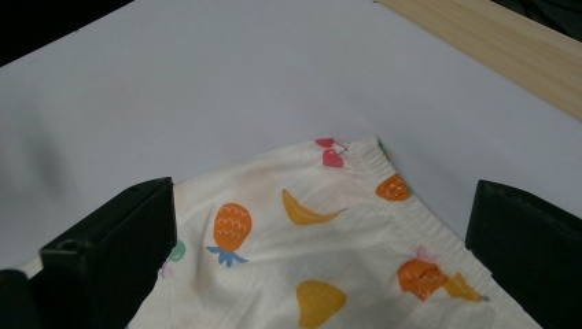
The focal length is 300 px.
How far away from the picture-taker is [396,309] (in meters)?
0.145

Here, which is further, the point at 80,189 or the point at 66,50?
the point at 66,50

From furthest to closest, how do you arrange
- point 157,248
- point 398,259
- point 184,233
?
point 184,233 > point 398,259 > point 157,248

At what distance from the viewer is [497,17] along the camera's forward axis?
0.906 ft

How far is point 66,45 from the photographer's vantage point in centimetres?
31.8

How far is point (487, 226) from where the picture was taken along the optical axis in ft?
0.265

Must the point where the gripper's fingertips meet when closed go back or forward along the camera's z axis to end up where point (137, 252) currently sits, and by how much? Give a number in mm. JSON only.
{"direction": "back", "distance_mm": 43}

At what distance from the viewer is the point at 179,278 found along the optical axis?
175 millimetres

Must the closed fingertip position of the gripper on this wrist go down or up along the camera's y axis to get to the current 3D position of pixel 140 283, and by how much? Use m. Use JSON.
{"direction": "down", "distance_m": 0.020}

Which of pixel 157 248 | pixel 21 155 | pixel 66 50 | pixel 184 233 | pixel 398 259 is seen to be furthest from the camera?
pixel 66 50

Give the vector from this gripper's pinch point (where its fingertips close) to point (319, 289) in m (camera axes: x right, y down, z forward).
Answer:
(0.007, 0.059, 0.048)

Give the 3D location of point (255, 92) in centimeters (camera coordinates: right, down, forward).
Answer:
(-2.8, -6.0, 24.6)

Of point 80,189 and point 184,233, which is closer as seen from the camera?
point 184,233

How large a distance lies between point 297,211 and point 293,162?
0.115 ft

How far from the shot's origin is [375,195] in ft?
0.592

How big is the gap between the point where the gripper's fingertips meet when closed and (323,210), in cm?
7.6

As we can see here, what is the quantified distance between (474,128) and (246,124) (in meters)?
0.162

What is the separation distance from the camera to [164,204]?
81 mm

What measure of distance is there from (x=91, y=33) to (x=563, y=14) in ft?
5.065

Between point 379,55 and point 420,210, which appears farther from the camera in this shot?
point 379,55

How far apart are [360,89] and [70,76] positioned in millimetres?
281

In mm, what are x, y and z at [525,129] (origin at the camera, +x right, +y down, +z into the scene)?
(155, -24, 195)

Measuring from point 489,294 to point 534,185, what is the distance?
77mm

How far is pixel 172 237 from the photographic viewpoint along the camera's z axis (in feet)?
0.282

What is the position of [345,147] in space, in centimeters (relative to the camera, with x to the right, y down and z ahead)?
(3.5, -1.2, 19.1)

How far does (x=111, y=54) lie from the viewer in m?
0.300

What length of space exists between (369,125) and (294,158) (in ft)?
0.199
